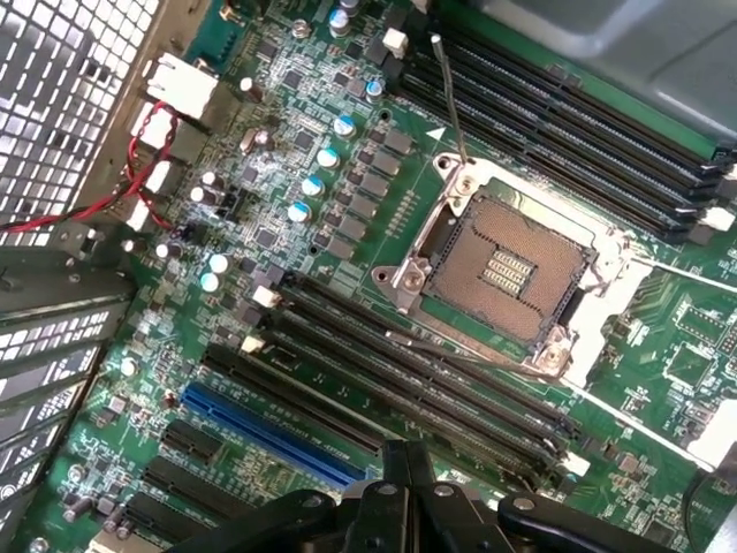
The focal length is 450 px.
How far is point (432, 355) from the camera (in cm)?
19.9
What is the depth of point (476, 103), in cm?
19.1
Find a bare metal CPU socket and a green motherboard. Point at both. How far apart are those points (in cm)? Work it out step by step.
Bare metal CPU socket: at (508, 271), depth ≈ 20.0 cm
Green motherboard: at (663, 373), depth ≈ 20.1 cm
Difference in the image plane ≈ 8.4 cm
Depth difference = 20.1 − 20.0 = 0.1 cm
Straight-line distance = √(difference in the image plane² + depth difference²) = √(8.4² + 0.1²) = 8.4 cm
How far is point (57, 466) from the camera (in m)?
0.215
